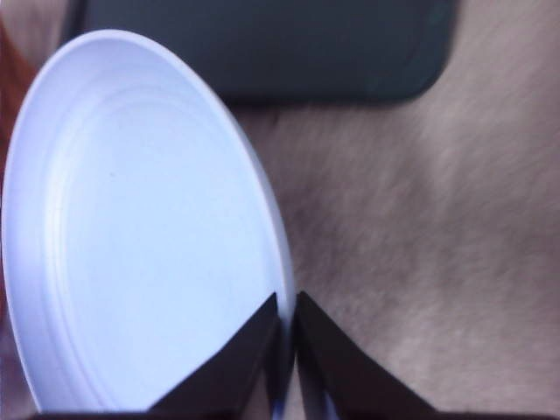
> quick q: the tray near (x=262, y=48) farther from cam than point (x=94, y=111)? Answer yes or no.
Yes.
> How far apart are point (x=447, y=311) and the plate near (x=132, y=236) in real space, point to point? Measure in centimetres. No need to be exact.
15
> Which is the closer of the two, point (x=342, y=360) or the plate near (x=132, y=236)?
point (x=342, y=360)
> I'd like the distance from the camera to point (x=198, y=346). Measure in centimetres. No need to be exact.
16
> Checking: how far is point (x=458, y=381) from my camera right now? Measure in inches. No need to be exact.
6
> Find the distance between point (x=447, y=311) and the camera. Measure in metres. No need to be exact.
0.17
